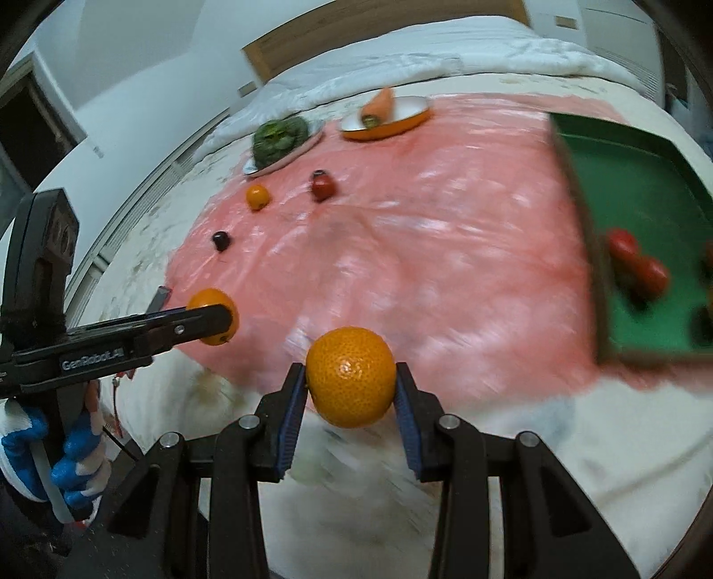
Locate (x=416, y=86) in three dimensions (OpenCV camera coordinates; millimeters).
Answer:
(170, -531, 521)

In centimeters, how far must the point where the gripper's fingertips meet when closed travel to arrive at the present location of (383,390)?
2.9

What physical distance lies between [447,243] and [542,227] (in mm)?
82

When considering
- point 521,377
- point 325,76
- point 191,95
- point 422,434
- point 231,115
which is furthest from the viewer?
point 231,115

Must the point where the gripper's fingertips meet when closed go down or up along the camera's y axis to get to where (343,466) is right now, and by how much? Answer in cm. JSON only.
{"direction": "down", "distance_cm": 6.7}

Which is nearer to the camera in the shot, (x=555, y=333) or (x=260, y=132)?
(x=555, y=333)

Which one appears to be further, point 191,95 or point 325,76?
point 191,95

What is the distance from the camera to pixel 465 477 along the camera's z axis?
0.052 metres

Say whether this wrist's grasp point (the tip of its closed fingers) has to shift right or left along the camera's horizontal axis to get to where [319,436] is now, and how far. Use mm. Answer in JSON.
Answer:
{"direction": "left", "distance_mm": 20}

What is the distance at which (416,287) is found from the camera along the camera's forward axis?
0.189 m

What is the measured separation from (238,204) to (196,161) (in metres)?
0.898

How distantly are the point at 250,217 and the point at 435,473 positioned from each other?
1.267 ft

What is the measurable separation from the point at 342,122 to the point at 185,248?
357 mm

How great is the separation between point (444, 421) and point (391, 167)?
294mm

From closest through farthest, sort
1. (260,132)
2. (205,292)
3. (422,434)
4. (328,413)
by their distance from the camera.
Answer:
(422,434) < (328,413) < (205,292) < (260,132)

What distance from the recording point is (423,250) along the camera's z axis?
20.5 centimetres

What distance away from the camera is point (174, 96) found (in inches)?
48.07

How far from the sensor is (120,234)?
3.669ft

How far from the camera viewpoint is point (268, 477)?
6.3 centimetres

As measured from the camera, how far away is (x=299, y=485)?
14.8 cm

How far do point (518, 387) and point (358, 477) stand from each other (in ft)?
0.348

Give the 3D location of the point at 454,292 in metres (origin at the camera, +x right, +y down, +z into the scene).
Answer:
(0.071, -0.004, 0.173)

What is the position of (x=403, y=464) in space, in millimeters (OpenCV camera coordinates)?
(31, 94, 132)

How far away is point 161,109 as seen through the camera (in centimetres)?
116.3

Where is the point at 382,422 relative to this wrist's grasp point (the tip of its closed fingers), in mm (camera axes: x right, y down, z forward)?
(19, 38, 24)

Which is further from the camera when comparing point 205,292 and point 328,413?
point 205,292

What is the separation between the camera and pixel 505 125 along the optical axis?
263mm
